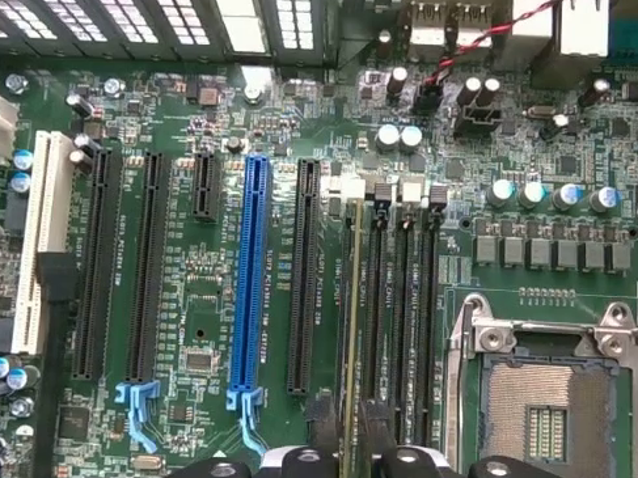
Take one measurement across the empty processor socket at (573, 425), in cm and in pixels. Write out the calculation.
Physical size ≈ 5.5 cm
Edges: (485, 420), (628, 429)
Apparent size = sqrt((628 - 485)^2 + (429 - 420)^2) = 143 px
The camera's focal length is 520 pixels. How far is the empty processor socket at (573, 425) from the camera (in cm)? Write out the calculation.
Depth = focal length * physical size / apparent size = 520 * 5.5 / 143 = 20.0 cm
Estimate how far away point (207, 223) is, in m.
0.208
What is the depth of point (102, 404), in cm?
20.1
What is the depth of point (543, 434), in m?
0.195
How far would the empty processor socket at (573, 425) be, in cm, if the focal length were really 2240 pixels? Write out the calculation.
Depth = focal length * physical size / apparent size = 2240 * 5.5 / 143 = 86.2 cm
